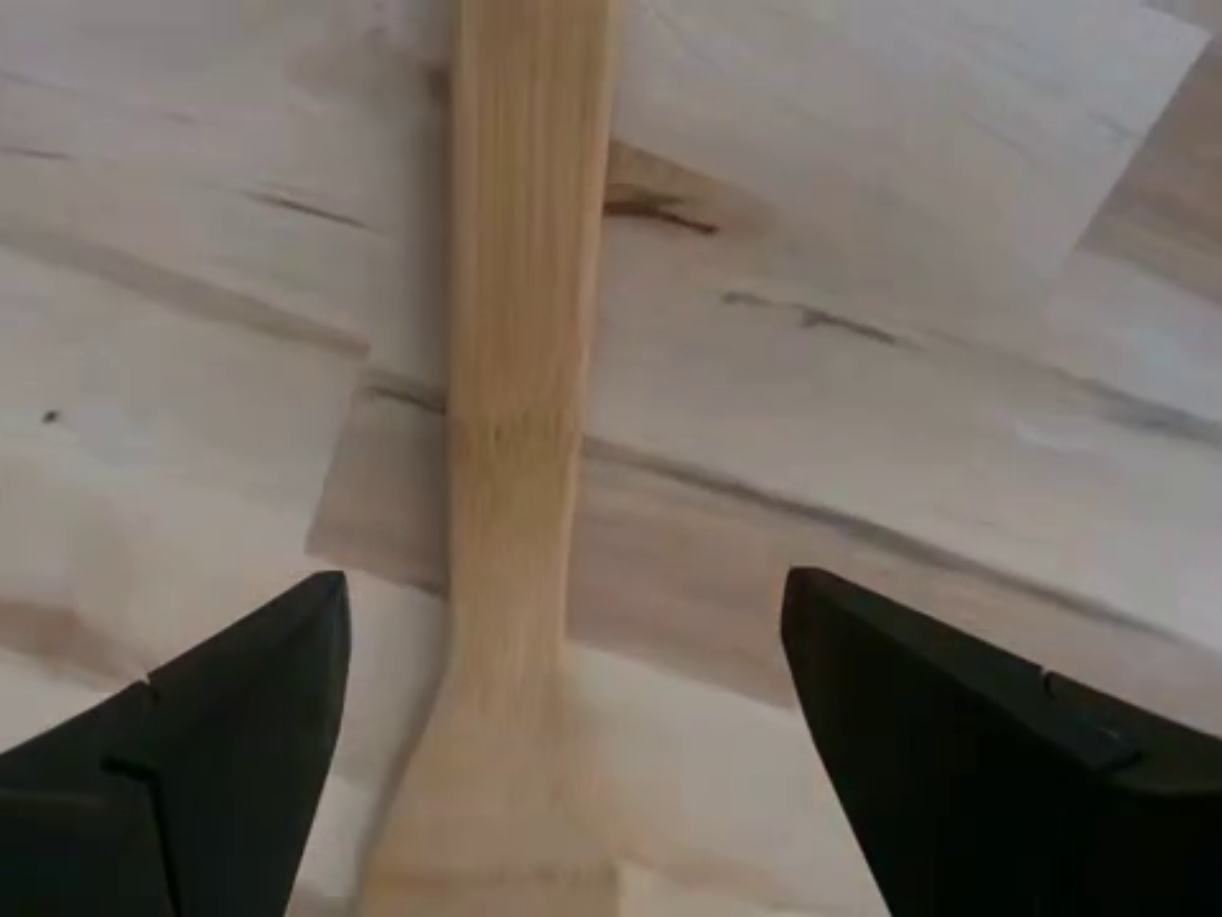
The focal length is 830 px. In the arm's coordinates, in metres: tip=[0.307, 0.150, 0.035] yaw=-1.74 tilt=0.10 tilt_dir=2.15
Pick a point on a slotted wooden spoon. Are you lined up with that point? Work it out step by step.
Slotted wooden spoon: pixel (490, 849)
Spot straight below the gripper: (581, 475)
Error right in the image ≈ -0.015 m
Error up in the image ≈ -0.088 m
Image right, in the arm's axes = (cos(yaw), sin(yaw)) = (cos(-1.74), sin(-1.74)) = (-0.168, -0.986)
Image up, in the arm's axes = (-sin(yaw), cos(yaw)) = (0.986, -0.168)
Move = error right * image right + error up * image up = -0.015 * (-0.168, -0.986) + (-0.088) * (0.986, -0.168) = (-0.084, 0.030) m
Target = tip + move = (0.307, 0.150) + (-0.084, 0.030) = (0.223, 0.180) m
Length of the move = sqrt((-0.084)^2 + 0.030^2) = 0.089 m
Lined up (within 0.02 m)? 0.089 >= 0.02, so no
